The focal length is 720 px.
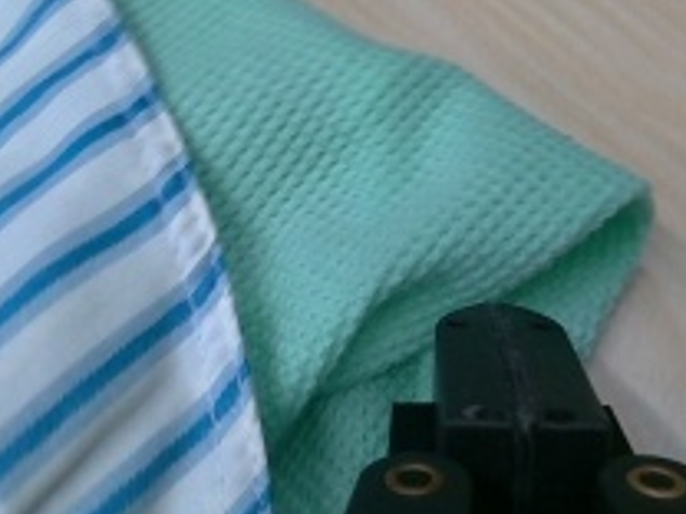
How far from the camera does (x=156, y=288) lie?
10.5cm

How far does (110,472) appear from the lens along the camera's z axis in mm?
94

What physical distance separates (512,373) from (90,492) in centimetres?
5.6

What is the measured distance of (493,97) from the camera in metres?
0.13

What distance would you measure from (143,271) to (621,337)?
77mm

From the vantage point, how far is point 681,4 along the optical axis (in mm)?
148

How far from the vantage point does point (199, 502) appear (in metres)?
0.09

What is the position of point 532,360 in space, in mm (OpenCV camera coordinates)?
(22, 12, 82)

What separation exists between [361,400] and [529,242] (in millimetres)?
32

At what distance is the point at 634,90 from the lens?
139 mm

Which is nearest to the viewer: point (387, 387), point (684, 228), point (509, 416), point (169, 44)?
point (509, 416)

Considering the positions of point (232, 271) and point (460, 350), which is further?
point (232, 271)

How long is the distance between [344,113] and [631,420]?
0.07 meters

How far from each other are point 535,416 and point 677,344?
5.7 centimetres

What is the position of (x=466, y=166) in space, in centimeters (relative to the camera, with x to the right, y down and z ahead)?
(2.1, -1.5, 11.8)

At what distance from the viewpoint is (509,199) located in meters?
0.10

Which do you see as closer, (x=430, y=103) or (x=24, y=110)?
(x=430, y=103)

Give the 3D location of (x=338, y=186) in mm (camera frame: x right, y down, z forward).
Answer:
(0, -12, 129)

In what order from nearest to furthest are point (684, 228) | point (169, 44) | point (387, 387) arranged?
point (387, 387) < point (684, 228) < point (169, 44)

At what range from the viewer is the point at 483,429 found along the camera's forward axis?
0.231 feet

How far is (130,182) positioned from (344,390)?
0.05 meters

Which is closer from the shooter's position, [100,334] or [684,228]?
[100,334]

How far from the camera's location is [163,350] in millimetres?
100
